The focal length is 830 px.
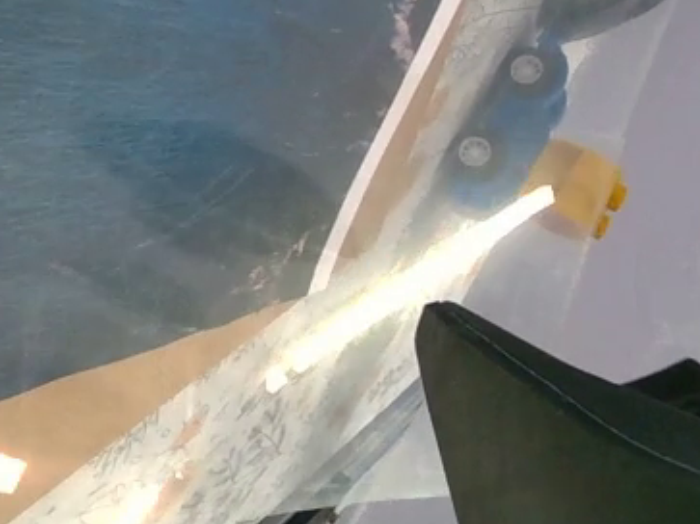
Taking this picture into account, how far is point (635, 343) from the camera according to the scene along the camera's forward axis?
2.552 feet

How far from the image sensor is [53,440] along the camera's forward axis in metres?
0.212

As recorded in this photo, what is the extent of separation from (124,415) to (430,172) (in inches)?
8.55

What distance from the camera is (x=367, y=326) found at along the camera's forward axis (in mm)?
468

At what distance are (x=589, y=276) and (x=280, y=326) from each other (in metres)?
0.498

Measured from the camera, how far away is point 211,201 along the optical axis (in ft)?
0.713

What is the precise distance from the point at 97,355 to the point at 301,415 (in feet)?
0.842

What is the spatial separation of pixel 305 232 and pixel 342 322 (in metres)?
0.133

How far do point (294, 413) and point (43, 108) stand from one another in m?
0.322

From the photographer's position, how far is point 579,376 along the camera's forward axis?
0.112 metres

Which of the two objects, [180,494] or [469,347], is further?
[180,494]

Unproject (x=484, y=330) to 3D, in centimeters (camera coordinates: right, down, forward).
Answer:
(1.9, 1.0, 12.9)

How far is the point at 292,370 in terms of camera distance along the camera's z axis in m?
0.391

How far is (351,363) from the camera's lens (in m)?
0.491

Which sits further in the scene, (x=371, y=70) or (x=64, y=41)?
(x=371, y=70)

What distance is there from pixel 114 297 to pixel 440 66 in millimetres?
182

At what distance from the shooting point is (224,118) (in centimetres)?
19.9

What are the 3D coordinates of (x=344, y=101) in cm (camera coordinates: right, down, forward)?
(-0.2, -5.0, 26.1)

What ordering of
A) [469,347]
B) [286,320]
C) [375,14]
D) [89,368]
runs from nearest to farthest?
[469,347] → [89,368] → [375,14] → [286,320]

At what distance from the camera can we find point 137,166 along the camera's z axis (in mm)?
176

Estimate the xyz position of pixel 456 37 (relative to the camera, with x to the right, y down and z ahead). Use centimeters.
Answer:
(4.0, -8.8, 33.1)

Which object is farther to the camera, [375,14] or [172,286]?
[375,14]

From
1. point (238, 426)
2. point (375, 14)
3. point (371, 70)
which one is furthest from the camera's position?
point (238, 426)
